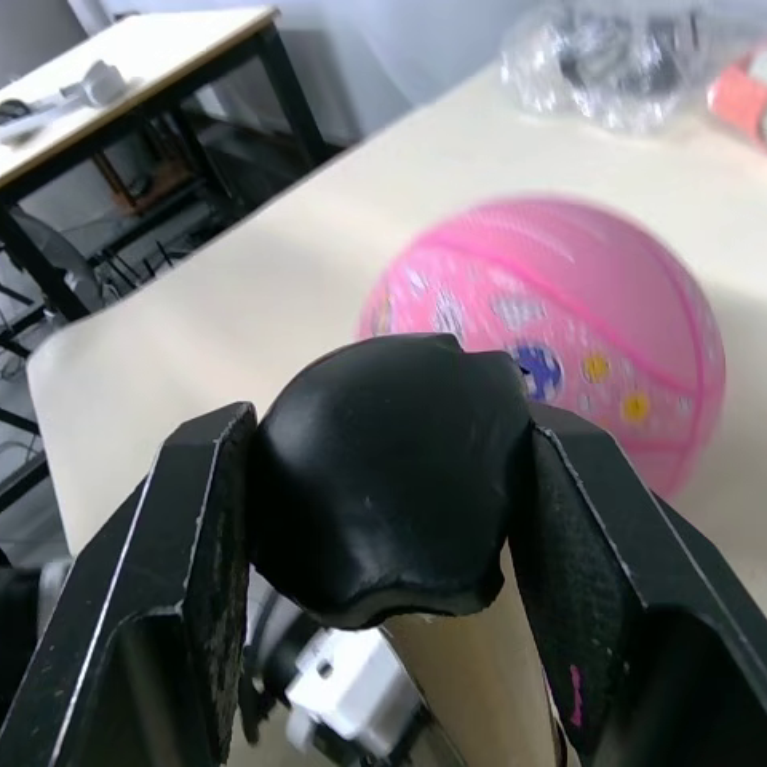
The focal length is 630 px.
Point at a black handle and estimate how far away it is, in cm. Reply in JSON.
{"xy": [379, 480], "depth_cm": 7.7}
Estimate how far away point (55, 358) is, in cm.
71.2
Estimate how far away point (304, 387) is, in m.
0.09
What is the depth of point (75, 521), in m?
0.50
